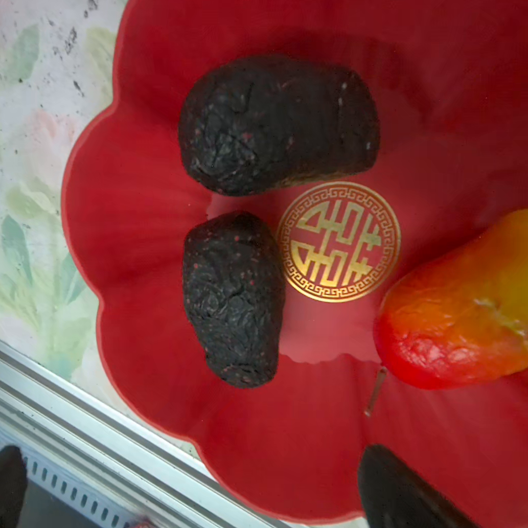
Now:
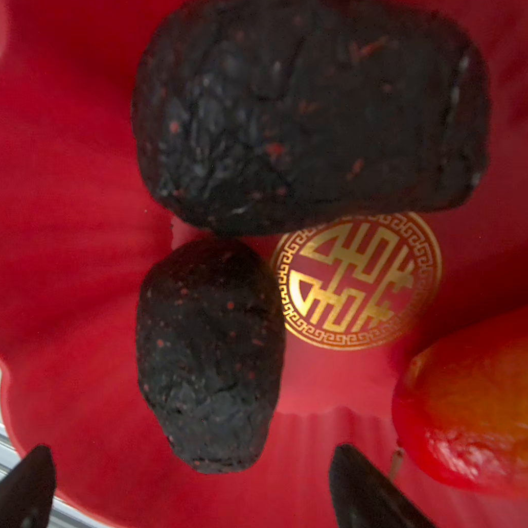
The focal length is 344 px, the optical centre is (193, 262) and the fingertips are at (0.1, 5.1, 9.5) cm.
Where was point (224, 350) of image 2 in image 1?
[234, 266]
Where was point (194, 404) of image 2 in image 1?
[218, 307]
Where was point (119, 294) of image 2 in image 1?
[173, 261]
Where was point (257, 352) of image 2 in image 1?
[254, 267]
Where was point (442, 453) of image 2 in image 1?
[402, 350]
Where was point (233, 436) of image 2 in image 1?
[246, 336]
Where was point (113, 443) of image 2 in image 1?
[169, 373]
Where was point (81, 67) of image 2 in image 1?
[152, 115]
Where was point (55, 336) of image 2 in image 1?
[134, 283]
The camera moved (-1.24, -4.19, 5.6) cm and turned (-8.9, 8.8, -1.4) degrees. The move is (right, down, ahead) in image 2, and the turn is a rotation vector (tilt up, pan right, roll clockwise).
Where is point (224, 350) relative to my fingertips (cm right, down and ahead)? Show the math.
In image 1: (234, 266)
Lens distortion: small
Without the rotation = (234, 266) rotated by (8.9, -8.8, 1.4) degrees = (182, 213)
Shift in y = 213 − 350 = -137 px
Pixels from centre = 213 − 262 = -49 px
Depth = (focal length × move down − pixels from centre × move ahead) / shift = (344 × (-4.19) − (-49) × 5.6) / (-137) = (-1441.36 − (-274.4)) / (-137) = -1166.96 / (-137) = 8.5 cm
Right of the camera ≈ 0.8 cm
Down from the camera ≈ 2.0 cm
From the fingertips = (right, down, depth) − fingertips = (0.8, 2.0, 8.5) − (0.1, 5.1, 9.5) = (0.7, -3.1, -1.0) cm
If I closed now, would that point be between the fingertips? no
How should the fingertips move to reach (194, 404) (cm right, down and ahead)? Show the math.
In image 1: (218, 307)
Lens distortion: small
Without the rotation = (218, 307) rotated by (8.9, -8.8, 1.4) degrees = (165, 253)
Shift in y = 253 − 404 = -151 px
Pixels from centre = 253 − 262 = -9 px
Depth = (focal length × move down − pixels from centre × move ahead) / shift = (344 × (-4.19) − (-9) × 5.6) / (-151) = (-1441.36 − (-50.4)) / (-151) = -1390.96 / (-151) = 9.2 cm
Right of the camera ≈ 0.0 cm
Down from the camera ≈ 3.5 cm
From the fingertips = (right, down, depth) − fingertips = (0.0, 3.5, 9.2) − (0.1, 5.1, 9.5) = (-0.1, -1.6, -0.3) cm
If I closed now, would that point be between the fingertips? maybe
